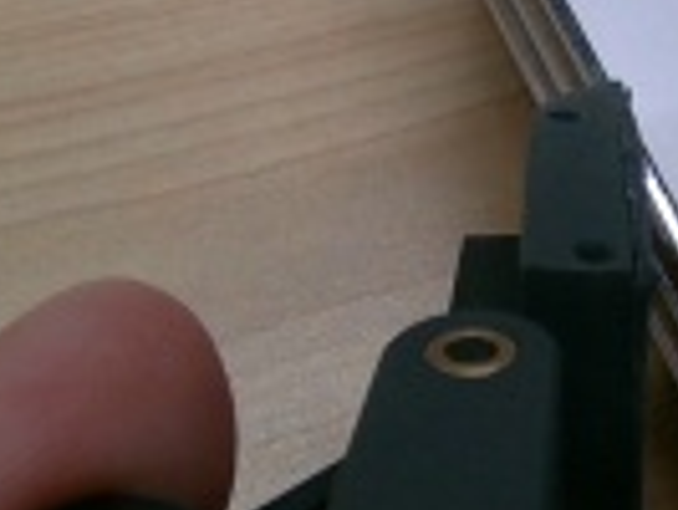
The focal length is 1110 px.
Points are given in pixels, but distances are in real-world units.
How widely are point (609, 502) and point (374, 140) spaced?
7.4 centimetres

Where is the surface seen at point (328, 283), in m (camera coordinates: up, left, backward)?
(-0.003, 0.001, -0.133)

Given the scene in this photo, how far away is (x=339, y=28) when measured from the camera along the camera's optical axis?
0.15m

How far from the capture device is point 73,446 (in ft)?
0.23

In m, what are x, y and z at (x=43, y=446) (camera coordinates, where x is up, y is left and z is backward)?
(-0.010, 0.016, -0.069)

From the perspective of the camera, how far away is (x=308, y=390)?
127 mm

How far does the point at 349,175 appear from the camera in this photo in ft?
0.46

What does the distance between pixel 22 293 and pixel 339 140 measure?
39 millimetres

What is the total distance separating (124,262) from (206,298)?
0.033 feet

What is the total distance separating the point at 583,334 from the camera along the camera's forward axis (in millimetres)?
73

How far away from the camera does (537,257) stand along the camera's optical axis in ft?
0.24

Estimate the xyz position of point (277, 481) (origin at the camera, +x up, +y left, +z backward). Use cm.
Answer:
(-2.1, 0.5, -11.3)

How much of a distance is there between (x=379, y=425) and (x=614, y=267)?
0.71 inches

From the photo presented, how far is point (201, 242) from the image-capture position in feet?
0.44

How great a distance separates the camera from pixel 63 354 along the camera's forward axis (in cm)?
7.4

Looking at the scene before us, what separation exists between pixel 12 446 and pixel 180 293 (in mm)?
64

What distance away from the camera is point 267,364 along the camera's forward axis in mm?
128

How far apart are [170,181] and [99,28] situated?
0.02m
